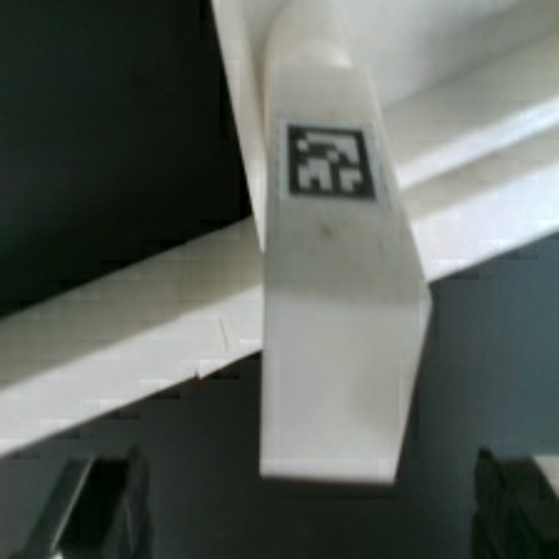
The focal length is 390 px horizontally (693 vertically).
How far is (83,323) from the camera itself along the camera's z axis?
17.2cm

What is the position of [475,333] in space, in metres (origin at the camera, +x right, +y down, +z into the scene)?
(0.108, 0.018, 0.224)

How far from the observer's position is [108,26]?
14.6 centimetres

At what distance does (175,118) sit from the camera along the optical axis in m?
0.161

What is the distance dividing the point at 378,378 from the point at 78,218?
0.143m

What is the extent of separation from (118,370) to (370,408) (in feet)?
0.385

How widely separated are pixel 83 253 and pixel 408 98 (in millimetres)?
148

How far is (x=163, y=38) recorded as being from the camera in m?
0.149

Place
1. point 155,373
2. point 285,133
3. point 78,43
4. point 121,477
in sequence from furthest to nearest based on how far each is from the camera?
point 155,373, point 78,43, point 285,133, point 121,477

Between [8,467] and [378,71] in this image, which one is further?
[8,467]

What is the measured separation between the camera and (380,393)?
0.088 metres

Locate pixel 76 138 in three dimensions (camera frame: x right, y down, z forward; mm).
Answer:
(-84, -31, 160)

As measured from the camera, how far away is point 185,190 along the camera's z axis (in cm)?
17.3

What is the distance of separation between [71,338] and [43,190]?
0.121ft

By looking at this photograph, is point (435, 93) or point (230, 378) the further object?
point (230, 378)

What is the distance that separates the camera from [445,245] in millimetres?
163

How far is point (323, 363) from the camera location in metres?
0.083

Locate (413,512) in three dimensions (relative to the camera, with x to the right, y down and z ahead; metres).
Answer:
(0.093, 0.096, 0.284)

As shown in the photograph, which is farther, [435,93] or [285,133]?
[435,93]

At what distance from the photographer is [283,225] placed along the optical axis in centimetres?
8.2

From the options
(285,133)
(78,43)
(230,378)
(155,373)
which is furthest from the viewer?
(230,378)

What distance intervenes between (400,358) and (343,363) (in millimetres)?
12

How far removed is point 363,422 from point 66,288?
0.504 ft
